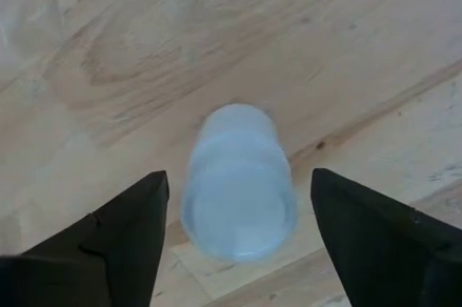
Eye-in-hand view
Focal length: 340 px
<question>Give the pixel coordinates of a white vial.</question>
<answer>237,181</answer>
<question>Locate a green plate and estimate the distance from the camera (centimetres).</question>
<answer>I can't tell, because I don't see any green plate.</answer>
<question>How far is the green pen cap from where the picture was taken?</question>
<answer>There isn't a green pen cap in this view.</answer>
